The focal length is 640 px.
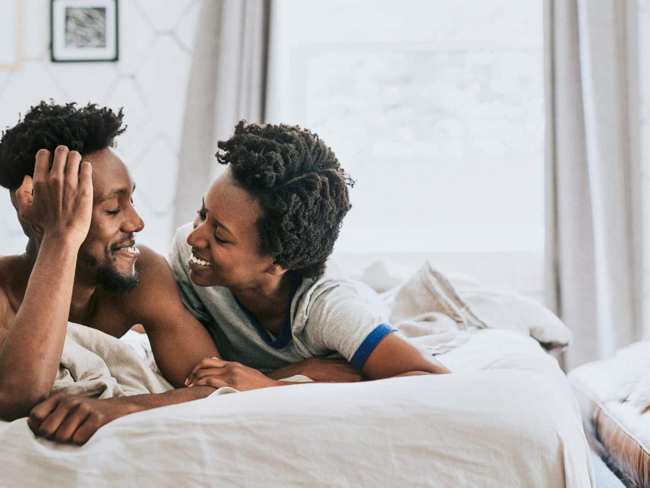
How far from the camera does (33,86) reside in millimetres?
3350

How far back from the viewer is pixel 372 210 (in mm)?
3371

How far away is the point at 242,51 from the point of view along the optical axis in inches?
120

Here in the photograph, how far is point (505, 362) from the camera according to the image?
1470 millimetres

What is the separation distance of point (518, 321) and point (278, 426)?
1357 mm

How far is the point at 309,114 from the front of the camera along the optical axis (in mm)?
3425

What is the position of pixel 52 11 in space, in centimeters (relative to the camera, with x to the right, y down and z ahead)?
(-141, -120, 329)

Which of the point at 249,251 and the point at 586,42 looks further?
the point at 586,42

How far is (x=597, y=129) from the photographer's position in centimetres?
289

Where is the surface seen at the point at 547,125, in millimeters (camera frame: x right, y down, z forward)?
(1011, -539, 2926)

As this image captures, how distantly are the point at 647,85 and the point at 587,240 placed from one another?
776mm

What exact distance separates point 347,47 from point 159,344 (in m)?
2.36

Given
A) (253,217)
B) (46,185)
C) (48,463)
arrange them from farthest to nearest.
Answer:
(253,217) → (46,185) → (48,463)

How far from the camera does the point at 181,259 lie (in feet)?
5.55

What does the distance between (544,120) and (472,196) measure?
20.3 inches

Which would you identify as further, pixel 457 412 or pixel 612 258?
pixel 612 258

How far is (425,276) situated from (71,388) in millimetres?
1237

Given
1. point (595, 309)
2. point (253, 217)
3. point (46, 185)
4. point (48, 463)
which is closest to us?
point (48, 463)

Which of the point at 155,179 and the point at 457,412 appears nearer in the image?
the point at 457,412

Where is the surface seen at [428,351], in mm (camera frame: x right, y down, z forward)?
(265, 274, 1643)

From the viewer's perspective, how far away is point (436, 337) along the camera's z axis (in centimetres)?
179

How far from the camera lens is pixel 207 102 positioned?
3.22 metres

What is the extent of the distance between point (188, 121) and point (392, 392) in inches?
98.0
